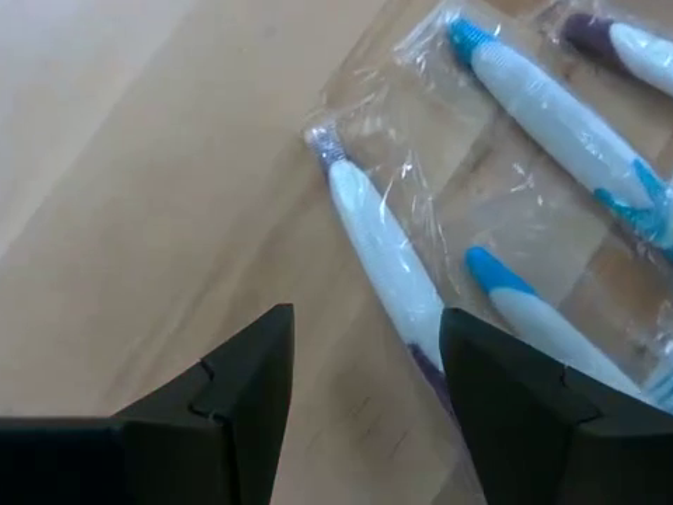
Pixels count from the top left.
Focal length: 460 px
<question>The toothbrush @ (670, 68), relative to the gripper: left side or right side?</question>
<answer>Right.</answer>
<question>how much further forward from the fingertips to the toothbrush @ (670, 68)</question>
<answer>0.041m.</answer>
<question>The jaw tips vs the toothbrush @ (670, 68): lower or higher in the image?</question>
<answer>Lower.</answer>
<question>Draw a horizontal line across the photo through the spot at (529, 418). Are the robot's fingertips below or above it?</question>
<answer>Above.</answer>
